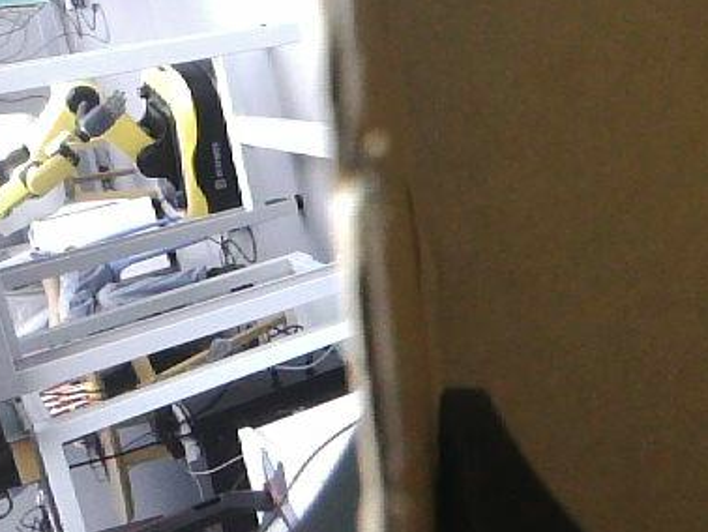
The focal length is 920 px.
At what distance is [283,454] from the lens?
1.646 meters

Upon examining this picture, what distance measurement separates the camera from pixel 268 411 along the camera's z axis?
2.233m

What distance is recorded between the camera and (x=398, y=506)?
8.9 cm

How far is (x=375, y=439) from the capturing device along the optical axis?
0.100m

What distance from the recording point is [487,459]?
97 mm

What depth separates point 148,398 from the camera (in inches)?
77.27

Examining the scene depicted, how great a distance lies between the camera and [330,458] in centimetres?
161.8

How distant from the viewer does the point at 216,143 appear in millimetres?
3141

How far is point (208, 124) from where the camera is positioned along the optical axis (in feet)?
10.265
